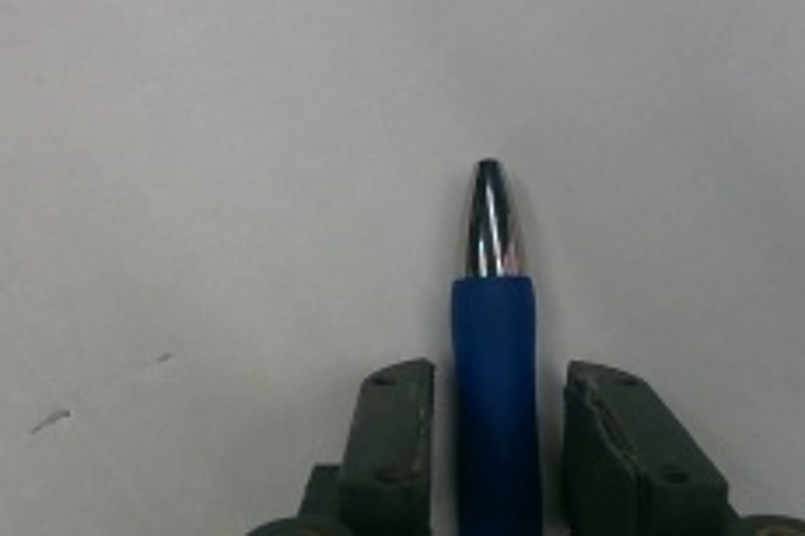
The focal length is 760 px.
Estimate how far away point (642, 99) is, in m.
0.128
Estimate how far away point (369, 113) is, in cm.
12.7
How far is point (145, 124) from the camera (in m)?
0.126
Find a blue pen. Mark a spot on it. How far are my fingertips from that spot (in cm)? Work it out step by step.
Where the fingertips would meet: pixel (492, 439), depth: about 11.2 cm
Blue pen: pixel (491, 306), depth: about 10.2 cm
Ahead = object depth - fingertip depth = 10.2 - 11.2 = -1.0 cm
Right of the fingertips: about -0.1 cm
Down from the fingertips: about -1.8 cm
Distance = sqrt(ahead^2 + right^2 + down^2) = sqrt((-1.0)^2 + (-0.1)^2 + (-1.8)^2) = 2.1 cm
